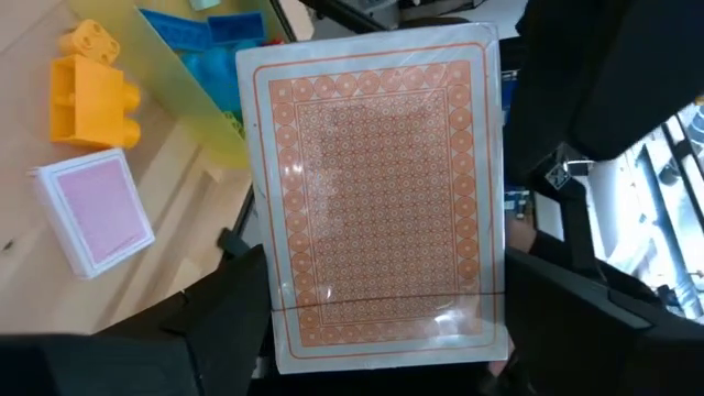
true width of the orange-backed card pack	64 millimetres
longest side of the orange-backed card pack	91 millimetres
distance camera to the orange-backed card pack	94 millimetres
